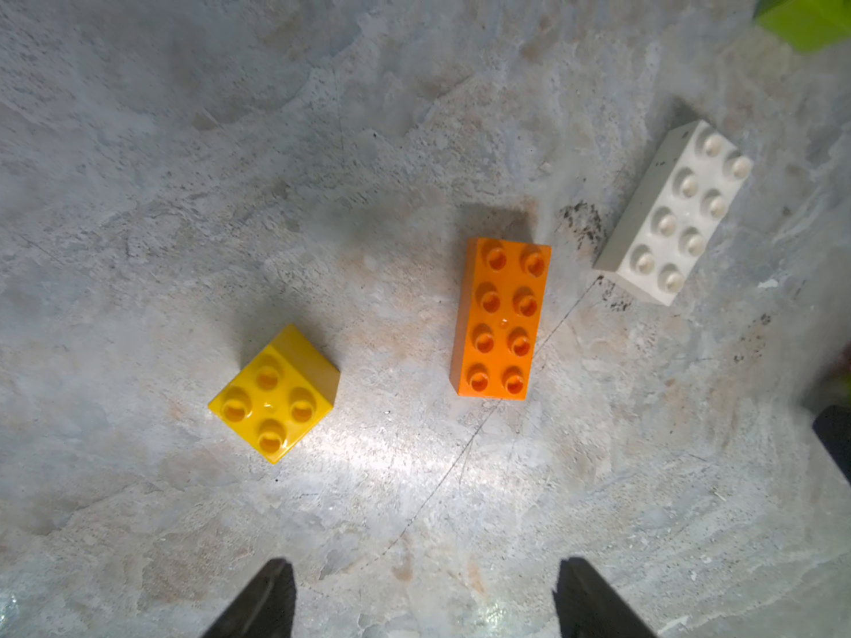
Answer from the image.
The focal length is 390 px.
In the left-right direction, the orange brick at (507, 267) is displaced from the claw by 3.3 centimeters to the right.
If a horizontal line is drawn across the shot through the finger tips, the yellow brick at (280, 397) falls above it.
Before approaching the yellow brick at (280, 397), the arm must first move 5.2 centimeters to the left and 1.2 centimeters up.
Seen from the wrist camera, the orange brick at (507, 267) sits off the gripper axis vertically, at 4.6 centimeters up.
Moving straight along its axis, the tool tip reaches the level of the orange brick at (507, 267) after 9.5 centimeters.
